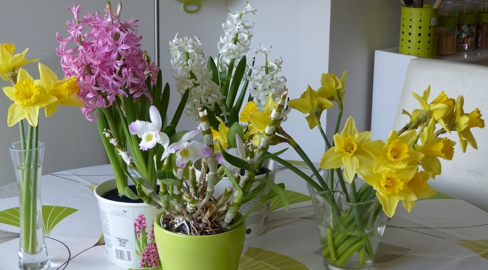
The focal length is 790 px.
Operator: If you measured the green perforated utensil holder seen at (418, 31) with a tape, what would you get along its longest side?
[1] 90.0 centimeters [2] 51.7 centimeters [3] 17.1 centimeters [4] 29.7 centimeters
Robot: 3
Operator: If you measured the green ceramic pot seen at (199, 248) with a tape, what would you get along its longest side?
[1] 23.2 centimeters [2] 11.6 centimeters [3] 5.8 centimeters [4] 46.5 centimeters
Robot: 2
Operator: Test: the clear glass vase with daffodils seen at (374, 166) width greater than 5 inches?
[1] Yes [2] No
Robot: 1
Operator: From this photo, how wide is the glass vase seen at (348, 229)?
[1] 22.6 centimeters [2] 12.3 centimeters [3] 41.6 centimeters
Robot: 2
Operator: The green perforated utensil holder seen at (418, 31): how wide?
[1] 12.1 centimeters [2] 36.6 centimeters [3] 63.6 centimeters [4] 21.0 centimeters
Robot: 1
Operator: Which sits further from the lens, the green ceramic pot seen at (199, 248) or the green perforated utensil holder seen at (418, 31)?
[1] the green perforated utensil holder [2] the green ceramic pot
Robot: 1
